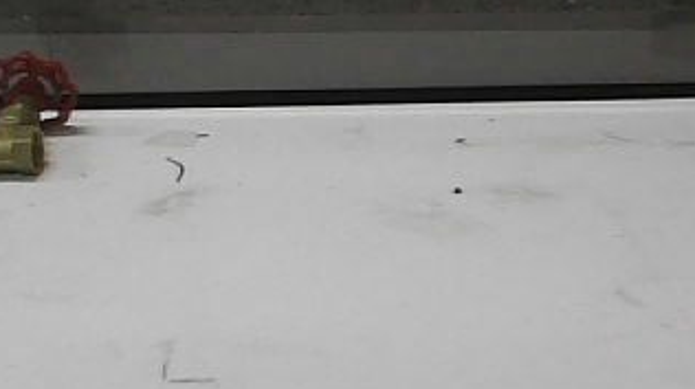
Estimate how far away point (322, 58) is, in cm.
66.1
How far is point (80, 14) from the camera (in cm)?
63.2
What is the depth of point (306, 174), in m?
0.572
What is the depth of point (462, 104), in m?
0.659
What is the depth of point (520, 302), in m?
0.451
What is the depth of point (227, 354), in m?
0.418
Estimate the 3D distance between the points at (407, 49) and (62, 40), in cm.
20.8
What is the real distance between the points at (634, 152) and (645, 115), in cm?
5.7
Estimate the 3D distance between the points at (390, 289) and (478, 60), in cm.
23.8
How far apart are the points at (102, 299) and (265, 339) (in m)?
0.078
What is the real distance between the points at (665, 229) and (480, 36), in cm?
20.2
